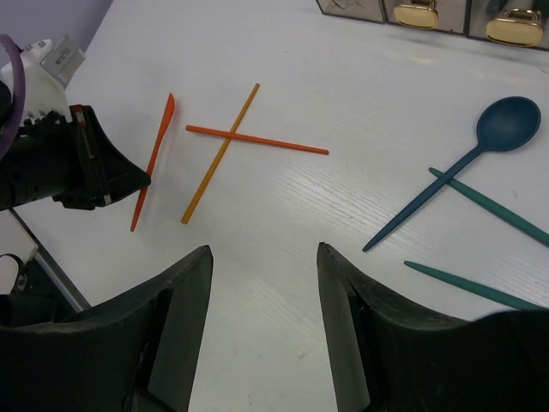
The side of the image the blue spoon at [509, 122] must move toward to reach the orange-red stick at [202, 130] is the left.
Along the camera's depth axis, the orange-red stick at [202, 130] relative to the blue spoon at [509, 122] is farther.
